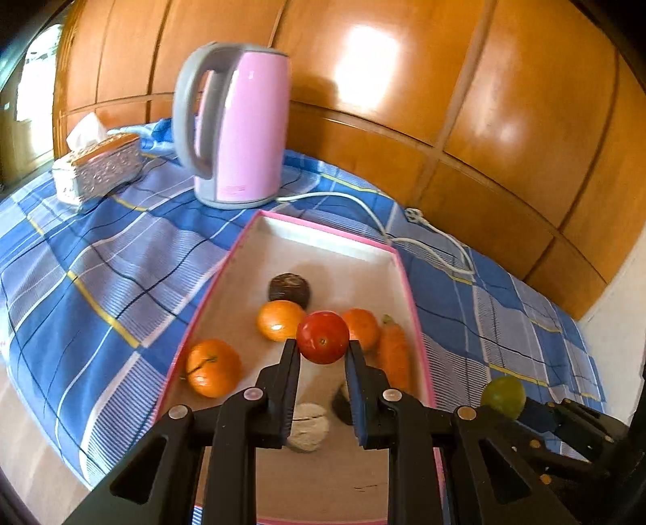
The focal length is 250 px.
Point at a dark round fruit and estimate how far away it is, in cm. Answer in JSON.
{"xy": [290, 288], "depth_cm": 22.0}
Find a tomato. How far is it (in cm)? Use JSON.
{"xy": [322, 337], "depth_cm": 10.8}
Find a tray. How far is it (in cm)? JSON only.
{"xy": [323, 234], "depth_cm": 30.6}
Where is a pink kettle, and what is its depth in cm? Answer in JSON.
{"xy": [238, 125], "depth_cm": 25.9}
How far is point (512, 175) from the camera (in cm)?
37.5
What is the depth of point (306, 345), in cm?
10.9
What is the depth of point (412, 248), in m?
0.359
